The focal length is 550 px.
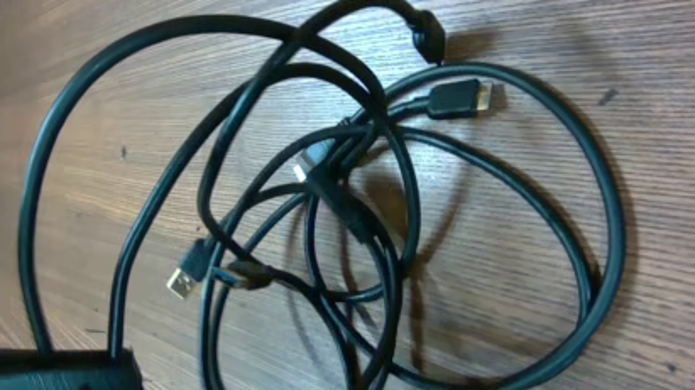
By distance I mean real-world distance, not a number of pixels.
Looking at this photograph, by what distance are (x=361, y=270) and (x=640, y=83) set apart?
142 millimetres

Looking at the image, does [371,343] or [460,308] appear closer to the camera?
[460,308]

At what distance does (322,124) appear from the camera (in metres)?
0.296

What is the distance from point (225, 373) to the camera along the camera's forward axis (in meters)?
0.350

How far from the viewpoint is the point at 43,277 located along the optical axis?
1.816 feet

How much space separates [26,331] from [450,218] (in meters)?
0.563

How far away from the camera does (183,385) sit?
38.1cm

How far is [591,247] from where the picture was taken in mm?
213

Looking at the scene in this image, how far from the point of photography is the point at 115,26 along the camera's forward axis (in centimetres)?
44.1

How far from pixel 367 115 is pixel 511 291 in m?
0.100

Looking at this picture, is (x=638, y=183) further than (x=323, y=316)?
No

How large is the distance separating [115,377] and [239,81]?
20.9cm

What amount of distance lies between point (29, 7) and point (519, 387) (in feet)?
1.993

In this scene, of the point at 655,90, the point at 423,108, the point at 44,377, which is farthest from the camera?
the point at 423,108

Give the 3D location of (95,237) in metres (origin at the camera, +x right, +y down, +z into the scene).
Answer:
(-0.228, 0.038, 0.470)

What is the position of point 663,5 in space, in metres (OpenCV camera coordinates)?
(0.104, -0.062, 0.199)

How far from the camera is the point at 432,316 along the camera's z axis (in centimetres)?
25.4

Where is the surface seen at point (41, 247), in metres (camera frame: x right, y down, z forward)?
(-0.332, 0.056, 0.556)

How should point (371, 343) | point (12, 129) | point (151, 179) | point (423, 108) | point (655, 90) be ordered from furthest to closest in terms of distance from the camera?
point (12, 129) > point (151, 179) > point (371, 343) > point (423, 108) > point (655, 90)

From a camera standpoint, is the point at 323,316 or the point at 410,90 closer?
the point at 410,90

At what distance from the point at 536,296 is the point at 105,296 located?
375 millimetres

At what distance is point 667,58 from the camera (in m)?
0.199

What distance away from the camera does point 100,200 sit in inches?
18.16
